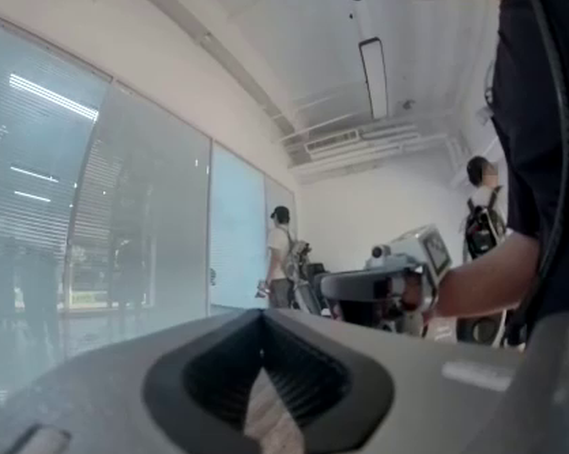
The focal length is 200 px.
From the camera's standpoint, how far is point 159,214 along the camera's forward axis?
4.059 ft

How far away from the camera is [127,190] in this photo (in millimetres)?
1030

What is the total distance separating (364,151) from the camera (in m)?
2.96

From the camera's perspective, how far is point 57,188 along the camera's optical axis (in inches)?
25.75

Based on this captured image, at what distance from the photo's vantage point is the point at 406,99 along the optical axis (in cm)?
248.7

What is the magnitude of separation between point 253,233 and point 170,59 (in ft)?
6.50

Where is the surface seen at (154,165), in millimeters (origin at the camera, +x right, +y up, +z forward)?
(-908, 433, 1222)

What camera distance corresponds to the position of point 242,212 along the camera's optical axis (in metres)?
2.14

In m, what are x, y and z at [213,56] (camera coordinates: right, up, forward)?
(-0.782, 2.041, 1.871)

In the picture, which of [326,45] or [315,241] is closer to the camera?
[326,45]

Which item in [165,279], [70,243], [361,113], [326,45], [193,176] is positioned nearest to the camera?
[70,243]

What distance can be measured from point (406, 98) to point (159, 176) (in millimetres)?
3240

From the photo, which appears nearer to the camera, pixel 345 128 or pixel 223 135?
pixel 223 135

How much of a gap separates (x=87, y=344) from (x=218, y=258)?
1.15 metres

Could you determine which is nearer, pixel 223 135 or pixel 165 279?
pixel 165 279

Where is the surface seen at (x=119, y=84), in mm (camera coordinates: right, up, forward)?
(-1123, 995, 946)

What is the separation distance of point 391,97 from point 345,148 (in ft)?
3.29

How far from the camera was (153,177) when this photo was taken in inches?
47.43

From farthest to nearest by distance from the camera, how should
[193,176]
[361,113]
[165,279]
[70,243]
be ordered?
[361,113], [193,176], [165,279], [70,243]

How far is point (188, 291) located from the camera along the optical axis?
1381 millimetres

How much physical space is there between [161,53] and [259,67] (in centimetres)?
121.0

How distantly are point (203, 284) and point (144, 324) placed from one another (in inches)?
21.59

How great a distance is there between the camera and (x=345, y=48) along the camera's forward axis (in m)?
1.87
